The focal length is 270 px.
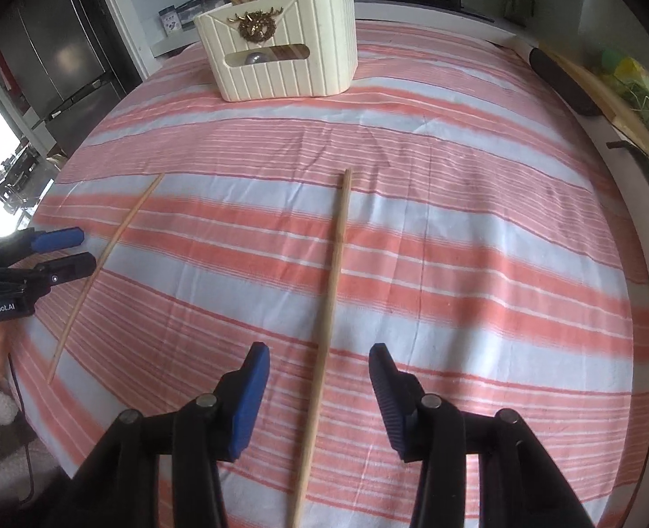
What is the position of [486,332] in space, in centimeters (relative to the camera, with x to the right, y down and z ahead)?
(9.1, 3.7, 12.8)

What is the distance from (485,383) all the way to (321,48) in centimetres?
29.7

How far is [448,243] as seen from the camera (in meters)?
0.16

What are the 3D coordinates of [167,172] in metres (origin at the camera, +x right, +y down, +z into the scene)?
(-0.152, -0.092, 0.224)

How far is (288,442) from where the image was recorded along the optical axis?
11.6cm

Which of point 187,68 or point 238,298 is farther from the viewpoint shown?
point 187,68

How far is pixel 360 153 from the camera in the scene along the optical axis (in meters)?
0.20

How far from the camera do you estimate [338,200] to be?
183 mm

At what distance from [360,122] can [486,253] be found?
0.16m

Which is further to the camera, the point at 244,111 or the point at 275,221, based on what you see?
the point at 244,111

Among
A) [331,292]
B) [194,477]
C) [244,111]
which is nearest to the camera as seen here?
[194,477]

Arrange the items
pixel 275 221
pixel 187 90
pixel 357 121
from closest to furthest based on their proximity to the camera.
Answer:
pixel 275 221 < pixel 357 121 < pixel 187 90

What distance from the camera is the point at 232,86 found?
253mm

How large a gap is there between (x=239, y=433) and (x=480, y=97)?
37.4 centimetres

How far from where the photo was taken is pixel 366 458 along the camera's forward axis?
0.356ft

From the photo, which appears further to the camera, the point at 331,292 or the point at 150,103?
the point at 150,103

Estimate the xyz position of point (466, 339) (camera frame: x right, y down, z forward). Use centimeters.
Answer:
(7.8, 4.0, 12.9)

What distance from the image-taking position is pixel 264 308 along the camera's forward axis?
0.499 ft

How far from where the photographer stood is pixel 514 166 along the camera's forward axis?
0.19 meters

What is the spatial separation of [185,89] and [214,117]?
0.512 feet

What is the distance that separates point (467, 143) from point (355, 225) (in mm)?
139

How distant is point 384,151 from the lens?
0.20 m

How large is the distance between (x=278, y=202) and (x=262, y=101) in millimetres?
164
